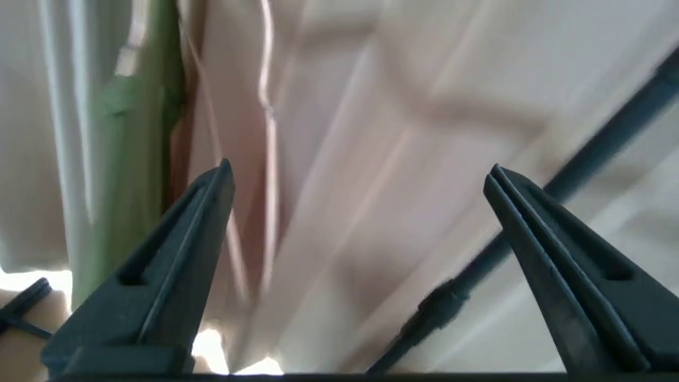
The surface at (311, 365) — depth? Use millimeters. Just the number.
909
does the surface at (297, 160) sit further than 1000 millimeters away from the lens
No.
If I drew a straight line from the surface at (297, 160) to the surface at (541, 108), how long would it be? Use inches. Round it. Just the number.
14
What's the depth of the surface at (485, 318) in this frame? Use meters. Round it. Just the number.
0.67
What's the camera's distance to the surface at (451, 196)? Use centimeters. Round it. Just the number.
52
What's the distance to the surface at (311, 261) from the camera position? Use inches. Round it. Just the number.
27
